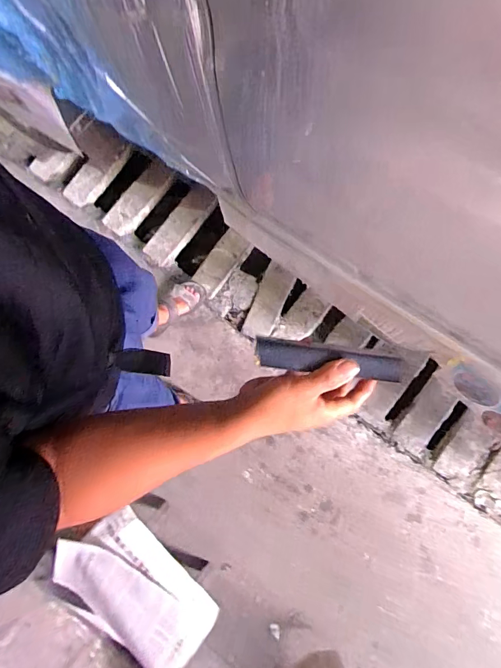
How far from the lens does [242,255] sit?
1.417 meters

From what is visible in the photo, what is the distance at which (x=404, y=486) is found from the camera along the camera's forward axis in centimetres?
125.8

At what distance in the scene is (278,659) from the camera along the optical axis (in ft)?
3.790

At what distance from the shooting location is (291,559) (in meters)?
1.219

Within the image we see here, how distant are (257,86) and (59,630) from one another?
1.315 meters

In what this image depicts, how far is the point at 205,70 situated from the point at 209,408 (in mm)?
424

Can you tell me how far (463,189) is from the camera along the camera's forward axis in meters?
0.382

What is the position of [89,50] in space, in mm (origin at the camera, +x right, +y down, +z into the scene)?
(-266, -470, 639)

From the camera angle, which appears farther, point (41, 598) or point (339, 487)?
point (339, 487)

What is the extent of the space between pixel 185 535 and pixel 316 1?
4.265 feet

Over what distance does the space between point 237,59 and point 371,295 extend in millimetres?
554

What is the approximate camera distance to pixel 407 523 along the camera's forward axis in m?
1.243

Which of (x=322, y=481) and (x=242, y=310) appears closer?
(x=322, y=481)

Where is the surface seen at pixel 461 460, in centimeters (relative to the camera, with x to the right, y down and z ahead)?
(70.5, 42.2, 128.9)

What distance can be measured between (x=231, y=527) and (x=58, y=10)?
1.342 meters

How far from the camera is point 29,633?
959mm

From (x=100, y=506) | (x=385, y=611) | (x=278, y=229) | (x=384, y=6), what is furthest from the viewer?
(x=385, y=611)

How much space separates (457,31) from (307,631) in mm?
1431

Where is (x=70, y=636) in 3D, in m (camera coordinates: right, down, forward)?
(-0.468, 0.788, 1.005)

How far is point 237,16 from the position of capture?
38.7 centimetres

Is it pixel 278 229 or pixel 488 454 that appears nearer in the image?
pixel 278 229

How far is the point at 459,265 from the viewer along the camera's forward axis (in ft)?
2.537

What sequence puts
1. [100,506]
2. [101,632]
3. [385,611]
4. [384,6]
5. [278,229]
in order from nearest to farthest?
[384,6] < [100,506] < [278,229] < [101,632] < [385,611]
